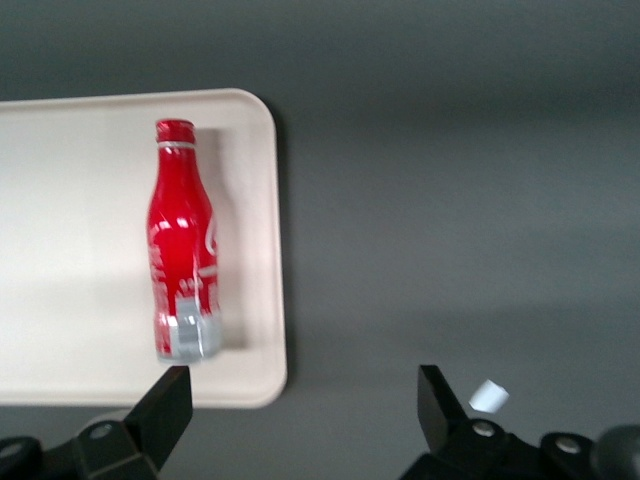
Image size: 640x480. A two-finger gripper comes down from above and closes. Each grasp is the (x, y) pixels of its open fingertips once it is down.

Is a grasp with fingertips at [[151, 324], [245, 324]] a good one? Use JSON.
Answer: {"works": false, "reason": "off_balance"}

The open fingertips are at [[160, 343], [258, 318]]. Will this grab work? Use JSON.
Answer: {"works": false, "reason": "off_balance"}

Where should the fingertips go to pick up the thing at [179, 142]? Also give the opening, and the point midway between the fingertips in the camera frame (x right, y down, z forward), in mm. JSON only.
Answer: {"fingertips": [[139, 242], [241, 231]], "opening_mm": 84, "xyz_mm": [-106, -2, 304]}

